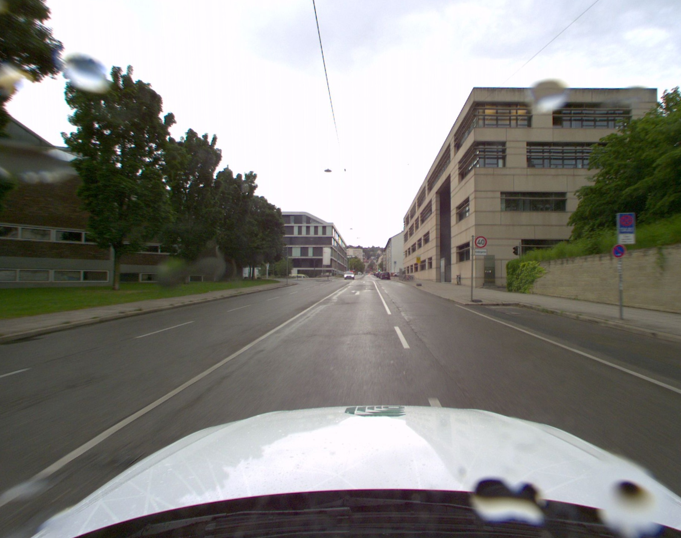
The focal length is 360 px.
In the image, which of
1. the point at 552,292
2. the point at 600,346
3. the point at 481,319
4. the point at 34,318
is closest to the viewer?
the point at 600,346

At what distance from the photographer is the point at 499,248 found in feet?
102

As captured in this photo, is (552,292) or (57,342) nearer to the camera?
(57,342)

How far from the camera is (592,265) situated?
15666 mm

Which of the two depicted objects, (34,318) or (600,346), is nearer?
(600,346)

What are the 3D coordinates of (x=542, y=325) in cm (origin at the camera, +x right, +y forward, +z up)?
(591, 1015, -162)

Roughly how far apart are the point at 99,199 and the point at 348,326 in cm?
2029

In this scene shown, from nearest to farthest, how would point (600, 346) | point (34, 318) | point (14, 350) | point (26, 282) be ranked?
point (600, 346) → point (14, 350) → point (34, 318) → point (26, 282)

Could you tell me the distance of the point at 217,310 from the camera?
15.5 metres

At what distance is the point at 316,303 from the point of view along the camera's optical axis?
17797mm

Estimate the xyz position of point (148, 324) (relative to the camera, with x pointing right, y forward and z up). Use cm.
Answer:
(-579, 1165, -167)

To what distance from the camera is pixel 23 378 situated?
5858 mm

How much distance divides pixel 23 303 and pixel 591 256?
2396 cm

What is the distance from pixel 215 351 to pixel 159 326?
4936mm

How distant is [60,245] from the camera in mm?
27853

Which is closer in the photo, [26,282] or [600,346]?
[600,346]

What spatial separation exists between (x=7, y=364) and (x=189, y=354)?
2.91 metres

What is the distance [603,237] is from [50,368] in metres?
19.7

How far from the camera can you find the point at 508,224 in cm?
3105

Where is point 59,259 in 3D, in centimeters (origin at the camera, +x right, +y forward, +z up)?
(-1988, 2784, 67)

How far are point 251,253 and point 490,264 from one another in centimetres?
3208

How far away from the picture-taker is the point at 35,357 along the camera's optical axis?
7.32 m

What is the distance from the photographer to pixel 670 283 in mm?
11314
